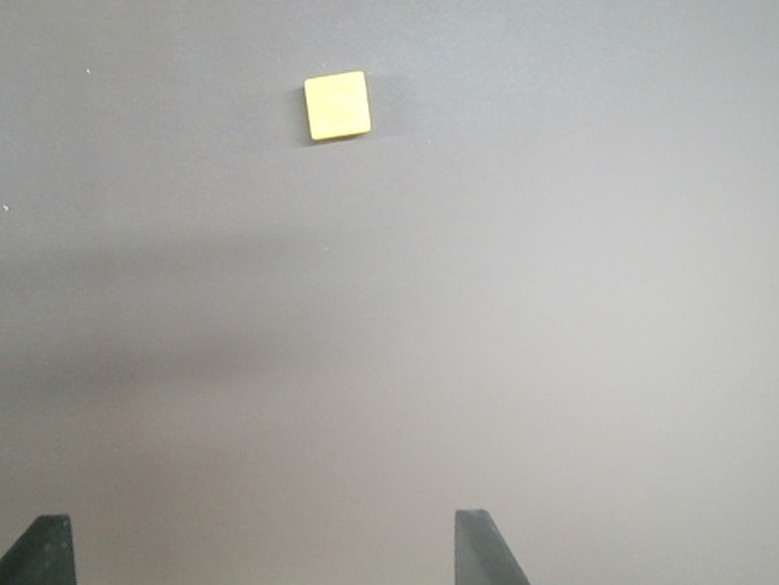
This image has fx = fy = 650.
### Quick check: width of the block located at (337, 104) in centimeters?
6 cm

